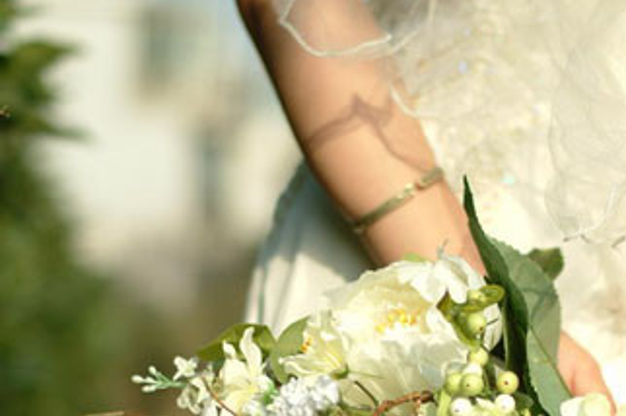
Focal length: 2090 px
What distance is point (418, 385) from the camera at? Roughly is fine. ~1033 millimetres
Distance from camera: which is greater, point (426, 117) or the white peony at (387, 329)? Point (426, 117)
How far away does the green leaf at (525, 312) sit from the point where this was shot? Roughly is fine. ~1054 millimetres
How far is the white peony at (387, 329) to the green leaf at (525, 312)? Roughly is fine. ~70 millimetres
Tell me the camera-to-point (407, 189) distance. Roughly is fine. ~1196 millimetres
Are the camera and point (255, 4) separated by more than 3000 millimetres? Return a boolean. False
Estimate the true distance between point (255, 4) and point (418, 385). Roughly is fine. ~303 millimetres
